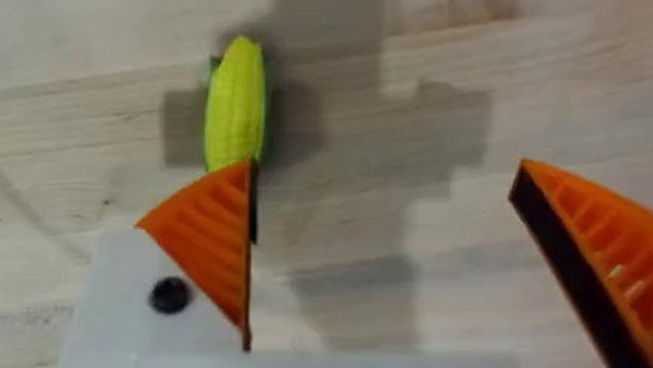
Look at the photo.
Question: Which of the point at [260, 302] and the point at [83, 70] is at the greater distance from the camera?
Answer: point at [260, 302]

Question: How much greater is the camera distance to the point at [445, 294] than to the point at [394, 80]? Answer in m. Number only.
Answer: 0.048

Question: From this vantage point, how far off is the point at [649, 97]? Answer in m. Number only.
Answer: 0.343

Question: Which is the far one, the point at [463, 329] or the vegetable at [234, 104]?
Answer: point at [463, 329]

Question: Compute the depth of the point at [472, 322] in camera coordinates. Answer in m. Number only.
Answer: 0.376

